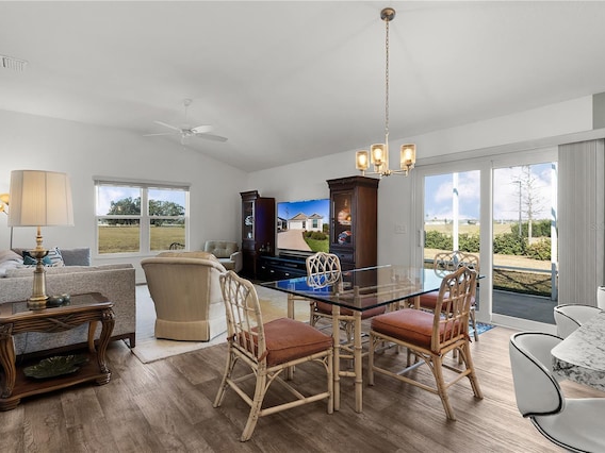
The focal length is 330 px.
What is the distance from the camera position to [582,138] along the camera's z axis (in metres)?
3.29

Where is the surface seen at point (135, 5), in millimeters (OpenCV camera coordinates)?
(-1388, -1837, 2658)

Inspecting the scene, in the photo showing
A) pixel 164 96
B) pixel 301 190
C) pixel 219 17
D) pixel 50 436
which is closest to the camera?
pixel 50 436

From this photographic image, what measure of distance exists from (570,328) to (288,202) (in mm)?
5275

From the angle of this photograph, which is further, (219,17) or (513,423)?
(219,17)

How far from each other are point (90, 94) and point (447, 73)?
4.51 metres

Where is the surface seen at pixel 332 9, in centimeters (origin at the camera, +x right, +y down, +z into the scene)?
(24, -176, 266)

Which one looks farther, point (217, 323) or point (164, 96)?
point (164, 96)

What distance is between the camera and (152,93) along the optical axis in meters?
4.32

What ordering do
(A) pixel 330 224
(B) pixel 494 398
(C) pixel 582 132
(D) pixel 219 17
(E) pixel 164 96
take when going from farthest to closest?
(A) pixel 330 224
(E) pixel 164 96
(C) pixel 582 132
(D) pixel 219 17
(B) pixel 494 398

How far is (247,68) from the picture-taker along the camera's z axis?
3.60 meters

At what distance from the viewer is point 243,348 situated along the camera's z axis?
6.65 ft

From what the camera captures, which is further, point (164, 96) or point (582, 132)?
point (164, 96)

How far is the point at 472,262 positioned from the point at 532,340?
2.56 m

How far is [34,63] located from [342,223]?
4314 mm

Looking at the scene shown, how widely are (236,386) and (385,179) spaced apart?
3785 mm

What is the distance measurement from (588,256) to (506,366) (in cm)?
146

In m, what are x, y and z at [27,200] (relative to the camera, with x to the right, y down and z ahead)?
(-1.87, -0.18, 2.14)

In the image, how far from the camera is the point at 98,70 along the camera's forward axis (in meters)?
3.71

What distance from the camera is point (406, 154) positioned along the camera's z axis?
2651mm

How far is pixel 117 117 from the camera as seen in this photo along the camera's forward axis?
5302 mm

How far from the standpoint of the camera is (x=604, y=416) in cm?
107

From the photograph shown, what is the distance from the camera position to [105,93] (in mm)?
4354
